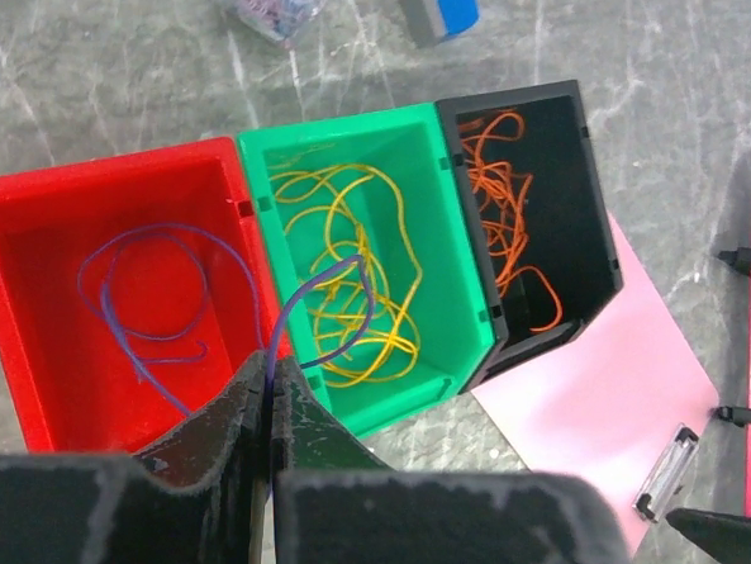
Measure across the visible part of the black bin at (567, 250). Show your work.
Real span ≈ 18.1 cm
Edges: (517, 90), (545, 350)
Span in the image = √((545 − 517)² + (350 − 90)²) = 262 px
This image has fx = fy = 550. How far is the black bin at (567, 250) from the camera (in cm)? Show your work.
Distance from the camera = focal length × real span ÷ span in the image = 550 × 18.1 ÷ 262 = 38.0 cm
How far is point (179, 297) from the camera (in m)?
0.318
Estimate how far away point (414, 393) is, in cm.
33.1
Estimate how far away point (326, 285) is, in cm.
35.1
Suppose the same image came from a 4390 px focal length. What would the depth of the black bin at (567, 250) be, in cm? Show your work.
Distance from the camera = focal length × real span ÷ span in the image = 4390 × 18.1 ÷ 262 = 303.3 cm
